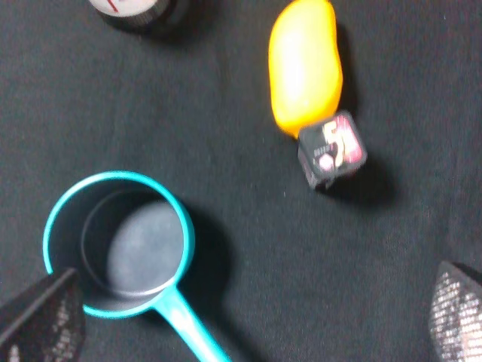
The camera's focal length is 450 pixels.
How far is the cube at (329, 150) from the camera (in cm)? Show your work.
Physical size ≈ 4.4 cm
Edges: (318, 123), (341, 177)
Apparent size = sqrt((341 - 318)^2 + (177 - 123)^2) = 59 px
Depth = focal length * physical size / apparent size = 450 * 4.4 / 59 = 33.6 cm
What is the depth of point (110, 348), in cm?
41.0
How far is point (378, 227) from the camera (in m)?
0.40
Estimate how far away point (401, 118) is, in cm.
41.4
